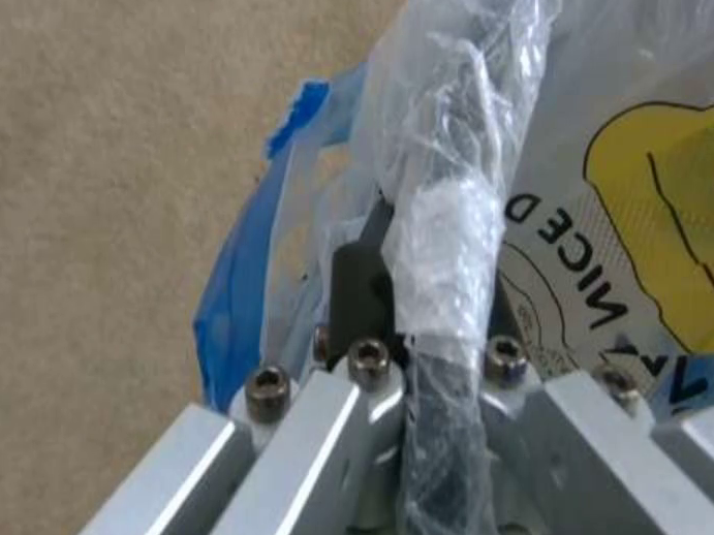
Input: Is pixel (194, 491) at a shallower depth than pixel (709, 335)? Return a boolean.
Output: True
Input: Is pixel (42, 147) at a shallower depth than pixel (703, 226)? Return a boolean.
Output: False
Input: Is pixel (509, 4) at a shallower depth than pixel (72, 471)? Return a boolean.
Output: True
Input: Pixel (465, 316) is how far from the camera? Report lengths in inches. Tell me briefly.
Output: Pixel (465, 316) lies at roughly 3.9 in from the camera.
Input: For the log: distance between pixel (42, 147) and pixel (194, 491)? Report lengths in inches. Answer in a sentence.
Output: The segment joining pixel (42, 147) and pixel (194, 491) has a length of 14.9 in.
